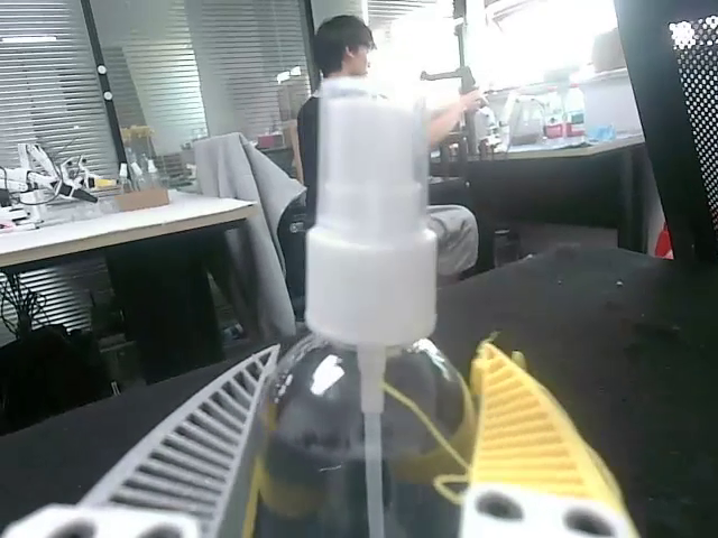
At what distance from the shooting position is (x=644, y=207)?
169.2 cm

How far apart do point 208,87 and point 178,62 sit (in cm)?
18.3

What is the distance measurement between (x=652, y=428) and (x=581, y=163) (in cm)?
180.6

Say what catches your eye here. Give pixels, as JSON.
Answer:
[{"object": "clear bottle", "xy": [359, 420]}]

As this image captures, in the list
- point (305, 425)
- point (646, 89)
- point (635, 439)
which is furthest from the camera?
point (646, 89)

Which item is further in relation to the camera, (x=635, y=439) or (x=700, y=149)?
(x=700, y=149)

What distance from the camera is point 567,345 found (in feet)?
0.908

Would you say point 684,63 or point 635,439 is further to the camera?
point 684,63

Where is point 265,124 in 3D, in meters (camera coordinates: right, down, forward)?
(-0.460, -0.786, 2.903)

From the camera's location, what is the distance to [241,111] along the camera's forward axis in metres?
2.823

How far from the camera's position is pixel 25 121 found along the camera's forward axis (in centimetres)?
224.1

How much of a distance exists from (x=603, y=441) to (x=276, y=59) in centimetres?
302.7

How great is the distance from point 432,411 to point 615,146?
1.780 meters

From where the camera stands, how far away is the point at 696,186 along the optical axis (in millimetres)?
399

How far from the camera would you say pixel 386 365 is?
0.097 m

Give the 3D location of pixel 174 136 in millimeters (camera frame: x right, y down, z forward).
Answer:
(-877, -649, 2613)

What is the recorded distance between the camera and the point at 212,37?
2.711m

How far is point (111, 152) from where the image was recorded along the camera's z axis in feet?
8.085
